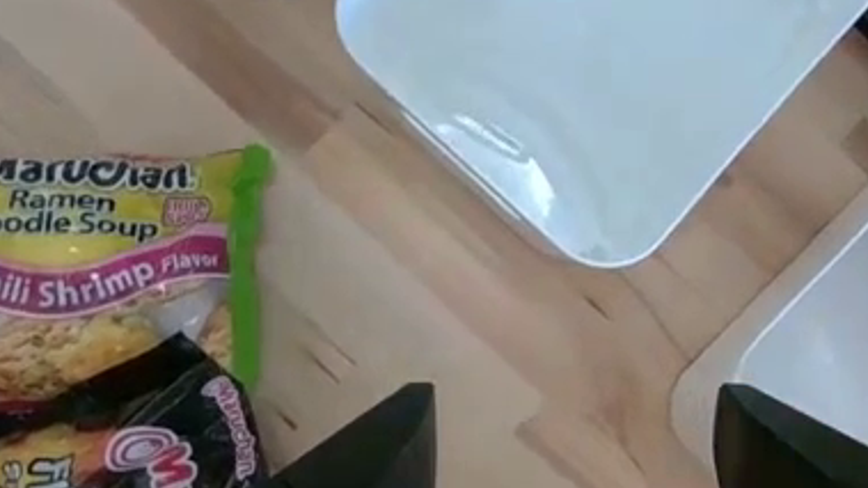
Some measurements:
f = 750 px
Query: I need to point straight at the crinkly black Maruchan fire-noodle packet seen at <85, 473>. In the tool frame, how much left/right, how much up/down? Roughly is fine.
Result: 16 centimetres to the left, 10 centimetres down
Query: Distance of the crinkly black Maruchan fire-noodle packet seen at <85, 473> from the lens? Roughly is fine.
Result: 26 centimetres
